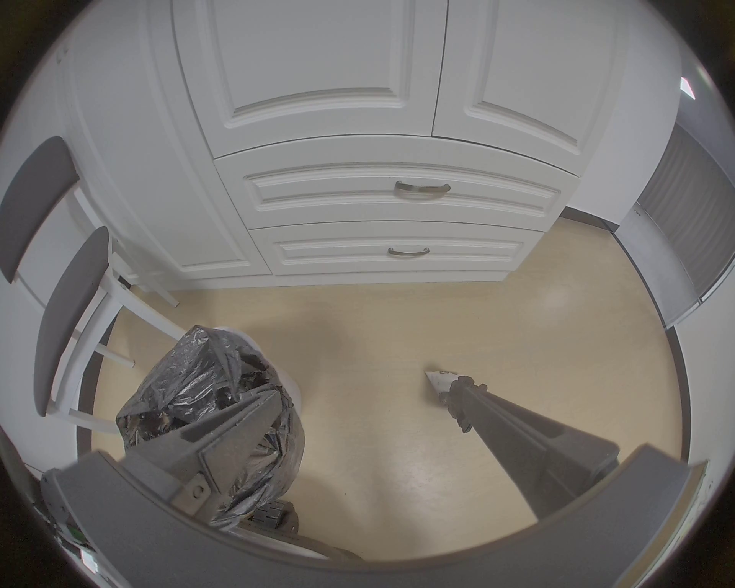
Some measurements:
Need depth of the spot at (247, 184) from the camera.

~0.325 metres

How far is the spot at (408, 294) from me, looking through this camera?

~0.632 metres

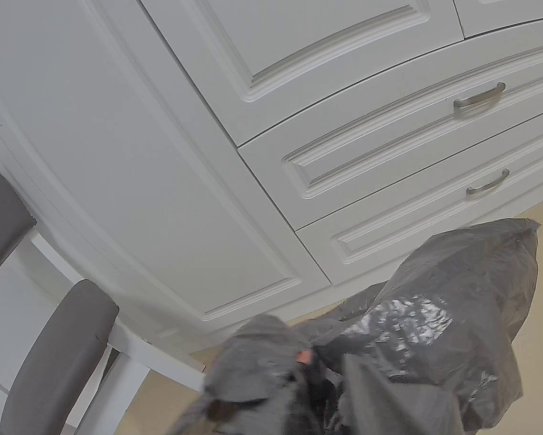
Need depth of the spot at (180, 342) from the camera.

~0.701 metres

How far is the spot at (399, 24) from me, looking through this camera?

~0.264 metres

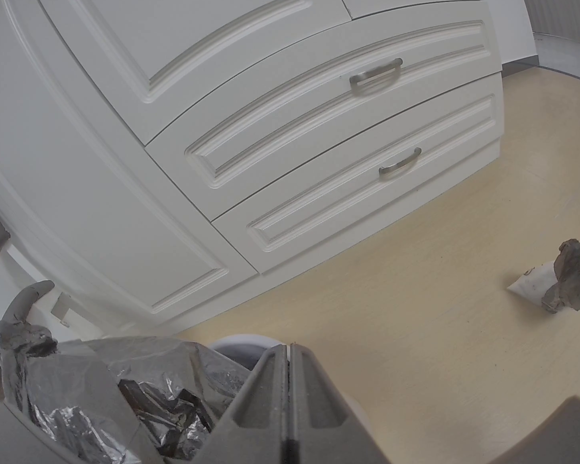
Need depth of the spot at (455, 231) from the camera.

~0.400 metres

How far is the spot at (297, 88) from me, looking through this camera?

~0.288 metres

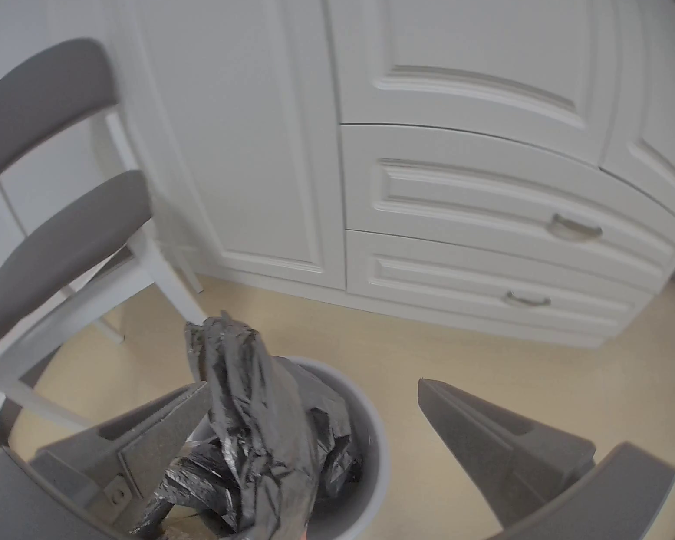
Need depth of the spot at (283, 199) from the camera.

~0.400 metres

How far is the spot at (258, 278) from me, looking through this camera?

~0.623 metres

